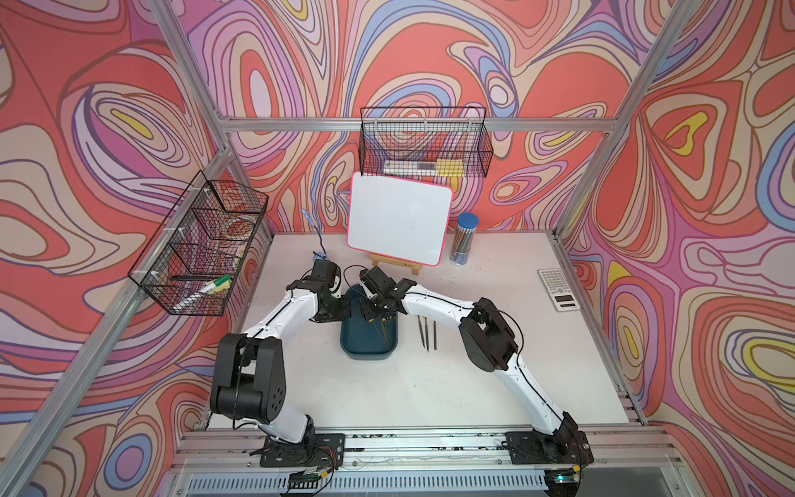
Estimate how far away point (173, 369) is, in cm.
75.0
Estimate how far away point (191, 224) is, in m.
0.767
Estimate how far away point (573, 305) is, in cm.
100.3
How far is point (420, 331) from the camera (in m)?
0.953
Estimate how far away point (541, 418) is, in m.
0.638
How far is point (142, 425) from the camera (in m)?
0.655
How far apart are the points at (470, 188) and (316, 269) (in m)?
0.661
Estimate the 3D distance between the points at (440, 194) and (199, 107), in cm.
72.8
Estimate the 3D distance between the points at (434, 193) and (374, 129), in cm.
26.3
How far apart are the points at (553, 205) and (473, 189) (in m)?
0.332
